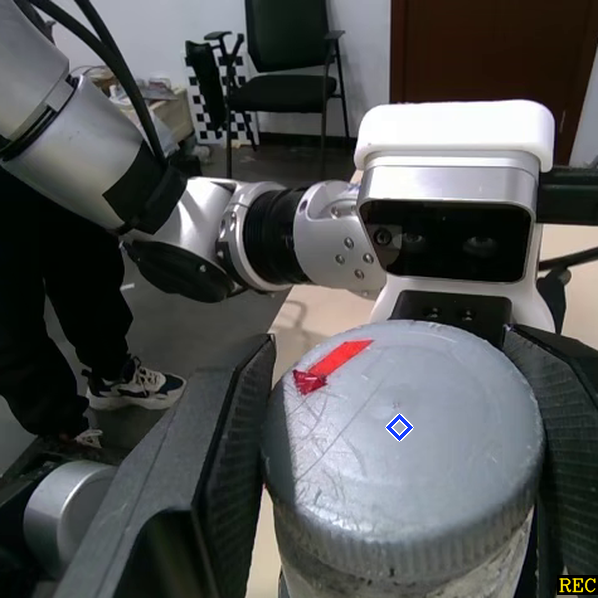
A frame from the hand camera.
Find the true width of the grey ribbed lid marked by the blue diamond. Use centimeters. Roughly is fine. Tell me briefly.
4 centimeters or so.
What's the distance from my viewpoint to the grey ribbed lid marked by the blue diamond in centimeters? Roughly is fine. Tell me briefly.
Roughly 8 centimeters from the viewpoint.
